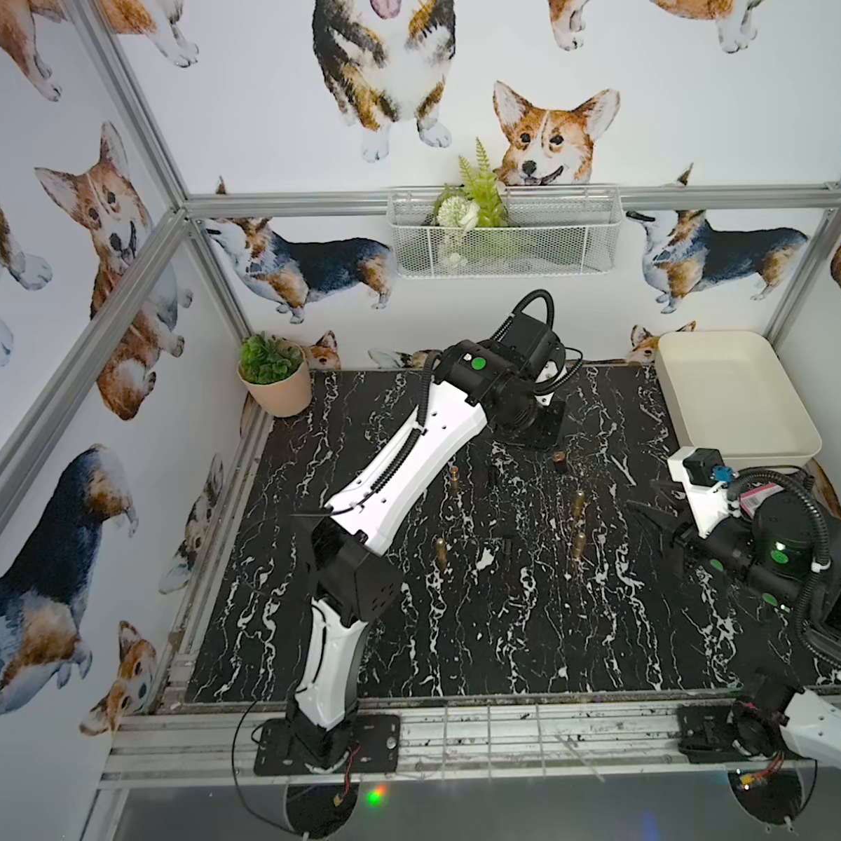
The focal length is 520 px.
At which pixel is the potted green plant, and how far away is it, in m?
(275, 368), 1.055 m
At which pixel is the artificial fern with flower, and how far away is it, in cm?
(474, 203), 83.2 cm
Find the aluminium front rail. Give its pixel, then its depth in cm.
(188, 749), 76.4 cm
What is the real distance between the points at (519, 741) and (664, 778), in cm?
20.5
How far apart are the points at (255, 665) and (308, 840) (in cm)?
25.1
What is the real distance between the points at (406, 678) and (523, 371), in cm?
52.6
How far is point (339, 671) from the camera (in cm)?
59.5
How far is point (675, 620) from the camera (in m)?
0.868
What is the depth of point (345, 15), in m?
0.751
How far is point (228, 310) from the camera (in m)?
1.092
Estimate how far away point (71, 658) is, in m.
0.683
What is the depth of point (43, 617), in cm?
64.0
